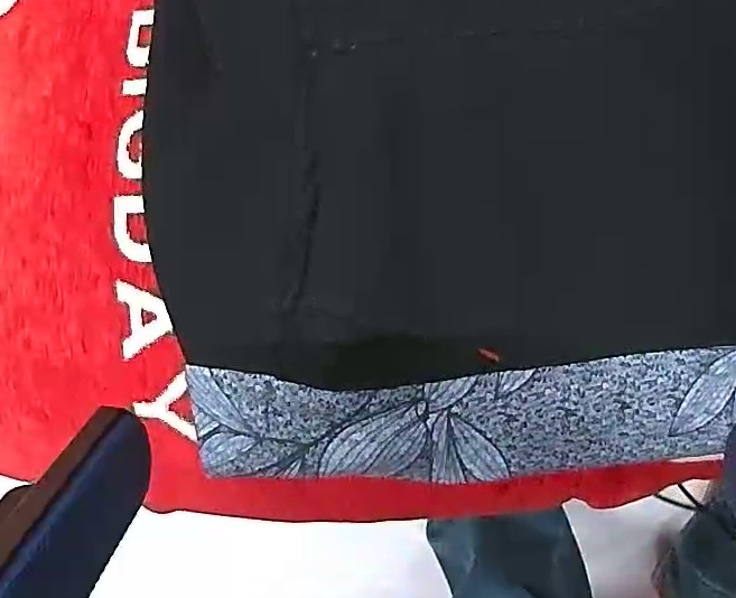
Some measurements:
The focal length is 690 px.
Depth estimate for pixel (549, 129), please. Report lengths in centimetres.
About 27 cm
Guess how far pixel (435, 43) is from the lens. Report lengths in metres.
About 0.28 m
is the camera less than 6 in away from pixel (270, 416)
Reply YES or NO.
NO
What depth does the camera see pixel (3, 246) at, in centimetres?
About 33 cm
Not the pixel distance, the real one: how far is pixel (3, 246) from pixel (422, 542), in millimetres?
About 592 mm
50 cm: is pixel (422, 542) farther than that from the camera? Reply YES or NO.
YES
